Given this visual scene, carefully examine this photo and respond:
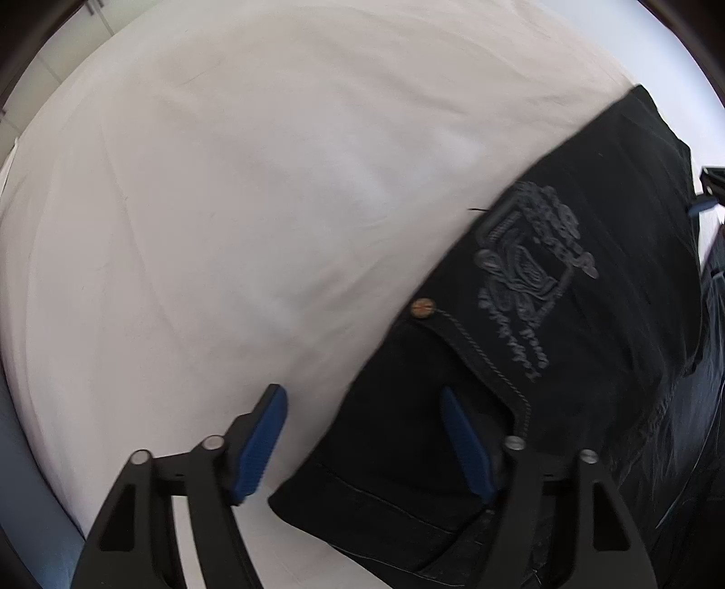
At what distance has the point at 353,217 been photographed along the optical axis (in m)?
0.14

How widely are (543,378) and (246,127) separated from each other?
0.23 m

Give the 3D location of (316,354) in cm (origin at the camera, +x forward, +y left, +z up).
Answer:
(12.8, 2.1, -2.1)

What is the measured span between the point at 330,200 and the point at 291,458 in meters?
0.14

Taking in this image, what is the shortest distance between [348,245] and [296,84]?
0.13m

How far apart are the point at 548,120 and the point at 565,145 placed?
0.03m

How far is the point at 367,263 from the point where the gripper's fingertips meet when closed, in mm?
58

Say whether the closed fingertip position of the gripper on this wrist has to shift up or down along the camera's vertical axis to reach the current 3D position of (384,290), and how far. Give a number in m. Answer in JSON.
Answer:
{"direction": "up", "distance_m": 0.044}

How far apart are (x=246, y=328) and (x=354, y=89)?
0.17 metres

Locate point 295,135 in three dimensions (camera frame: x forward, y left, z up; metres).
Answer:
(0.138, 0.039, 0.104)

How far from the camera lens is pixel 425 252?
0.14 m

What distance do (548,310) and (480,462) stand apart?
106mm

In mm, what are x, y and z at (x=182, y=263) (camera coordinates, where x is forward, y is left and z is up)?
(129, 98, 26)

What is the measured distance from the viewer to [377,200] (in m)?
0.14

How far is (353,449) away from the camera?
12.4 centimetres

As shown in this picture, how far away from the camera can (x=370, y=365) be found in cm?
12.8

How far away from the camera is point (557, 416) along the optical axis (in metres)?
0.13

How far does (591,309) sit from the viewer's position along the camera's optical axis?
5.32 inches

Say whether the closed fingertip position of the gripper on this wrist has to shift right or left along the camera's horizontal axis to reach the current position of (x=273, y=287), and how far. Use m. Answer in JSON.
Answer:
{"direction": "left", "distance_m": 0.042}

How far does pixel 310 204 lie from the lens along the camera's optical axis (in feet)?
0.44

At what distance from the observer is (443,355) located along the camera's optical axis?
128 millimetres

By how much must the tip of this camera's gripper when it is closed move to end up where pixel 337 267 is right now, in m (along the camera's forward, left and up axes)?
(0.001, 0.011, 0.056)
